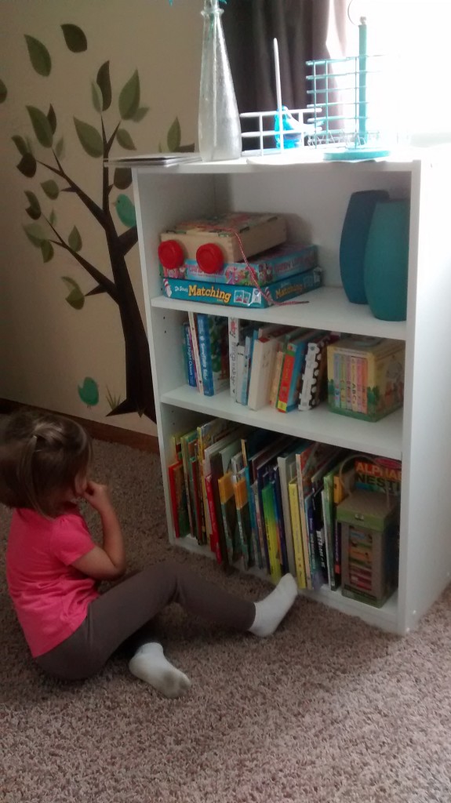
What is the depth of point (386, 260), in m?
1.265
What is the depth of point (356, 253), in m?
1.404
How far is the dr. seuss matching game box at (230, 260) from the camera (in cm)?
152.7
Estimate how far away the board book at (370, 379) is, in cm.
143.0
